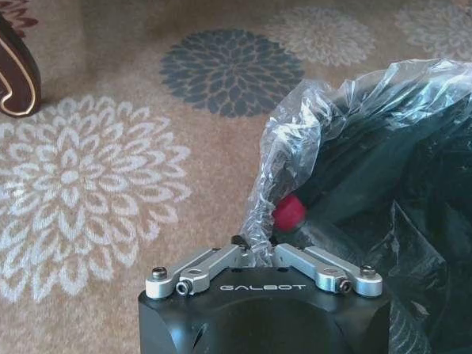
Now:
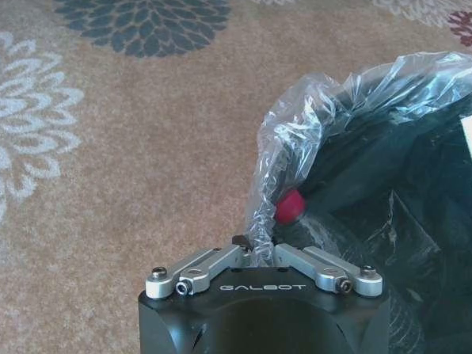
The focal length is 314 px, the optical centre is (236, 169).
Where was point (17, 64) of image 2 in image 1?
[136, 127]
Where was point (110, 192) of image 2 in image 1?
[219, 235]
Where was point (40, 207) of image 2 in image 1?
[165, 249]
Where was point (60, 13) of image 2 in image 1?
[165, 83]
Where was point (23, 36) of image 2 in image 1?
[139, 104]
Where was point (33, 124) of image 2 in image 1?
[153, 177]
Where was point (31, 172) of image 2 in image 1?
[154, 218]
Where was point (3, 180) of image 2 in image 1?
[134, 225]
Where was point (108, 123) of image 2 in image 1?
[212, 176]
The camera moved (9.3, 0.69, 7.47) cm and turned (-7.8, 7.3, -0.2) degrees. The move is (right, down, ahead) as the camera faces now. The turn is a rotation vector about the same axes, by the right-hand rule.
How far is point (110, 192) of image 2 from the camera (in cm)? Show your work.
Same point in image 1: (219, 235)
Lens distortion: small
Without the rotation = (219, 235) rotated by (7.8, -7.3, 0.2) degrees = (179, 192)
Shift in x = 179 - 110 = 69 px
Pixels from centre = 179 - 236 = -57 px
Depth = (focal length * move right - pixels from centre * move ahead) / shift = (314 * 9.3 - (-57) * 7.47) / 69 = (2920.2 - (-425.79)) / 69 = 3345.99 / 69 = 48.5 cm
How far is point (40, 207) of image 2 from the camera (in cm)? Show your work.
Same point in image 1: (165, 249)
Lens distortion: small
Without the rotation = (165, 249) rotated by (7.8, -7.3, 0.2) degrees = (124, 206)
Shift in x = 124 - 40 = 84 px
Pixels from centre = 124 - 236 = -112 px
Depth = (focal length * move right - pixels from centre * move ahead) / shift = (314 * 9.3 - (-112) * 7.47) / 84 = (2920.2 - (-836.64)) / 84 = 3756.84 / 84 = 44.7 cm
